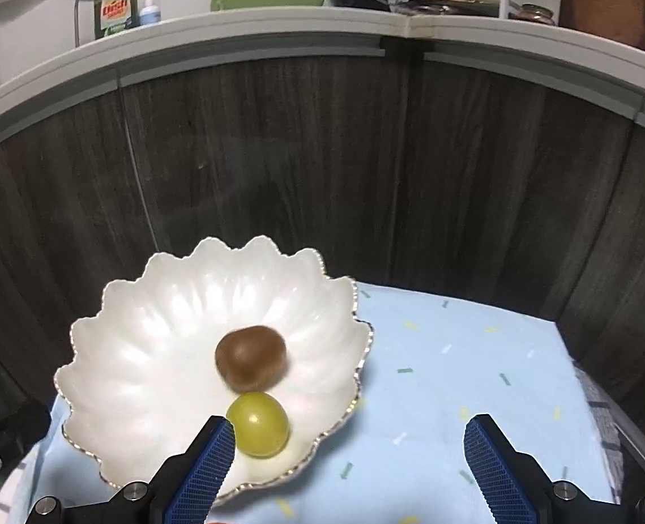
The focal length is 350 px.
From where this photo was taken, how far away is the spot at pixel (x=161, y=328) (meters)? ~0.348 meters
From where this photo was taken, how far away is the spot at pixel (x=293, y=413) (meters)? ~0.272 meters
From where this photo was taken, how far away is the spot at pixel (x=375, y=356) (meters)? ~0.331 meters
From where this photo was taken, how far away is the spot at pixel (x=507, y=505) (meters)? ~0.063 meters
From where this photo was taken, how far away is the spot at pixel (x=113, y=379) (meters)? ~0.283 meters
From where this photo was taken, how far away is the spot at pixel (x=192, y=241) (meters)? ~0.534 meters
